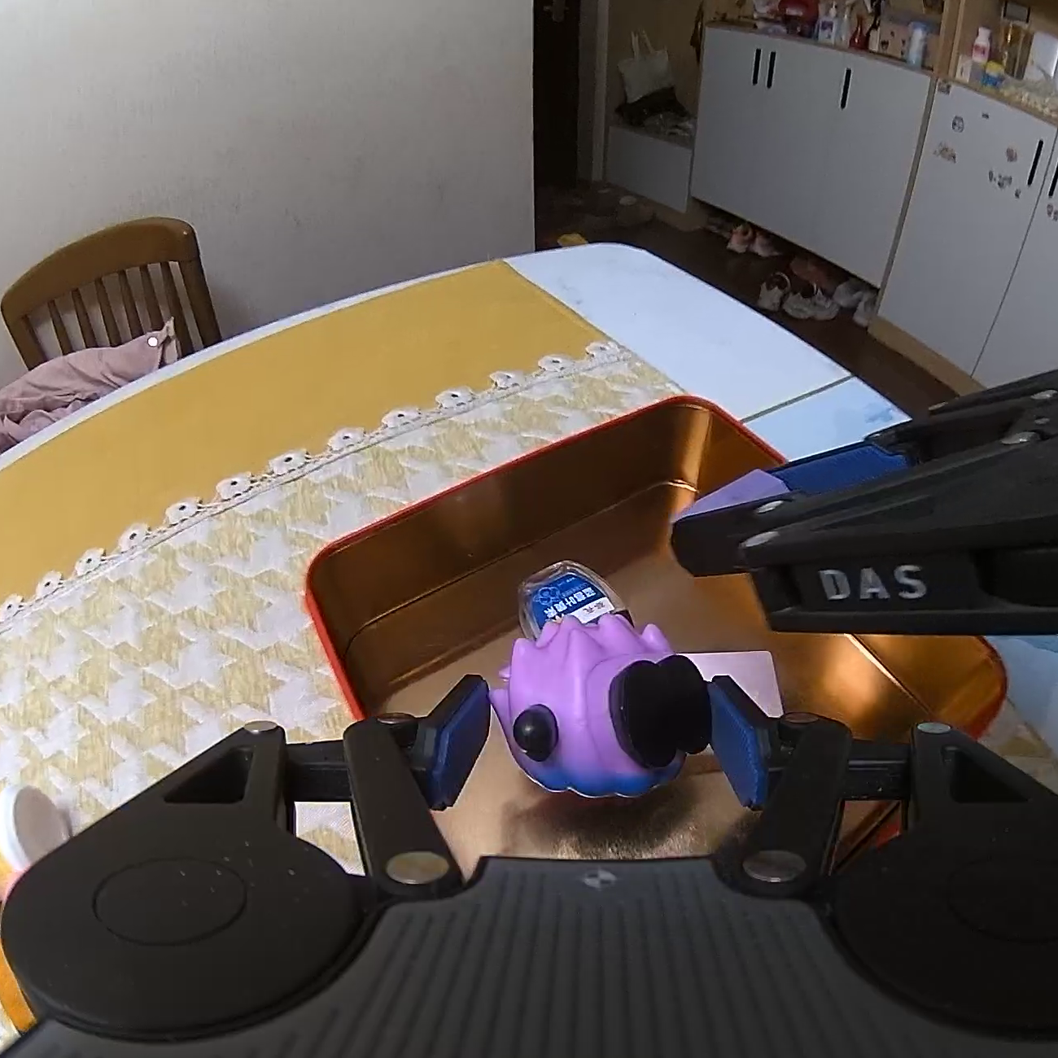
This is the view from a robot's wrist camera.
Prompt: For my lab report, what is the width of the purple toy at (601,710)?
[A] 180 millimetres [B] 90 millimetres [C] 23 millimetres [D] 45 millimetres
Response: [D]

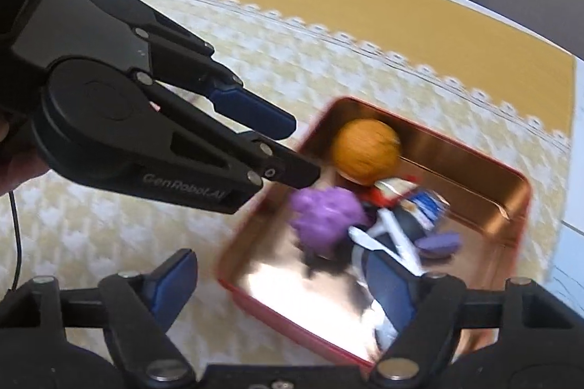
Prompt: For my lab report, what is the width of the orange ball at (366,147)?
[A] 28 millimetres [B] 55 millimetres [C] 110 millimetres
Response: [B]

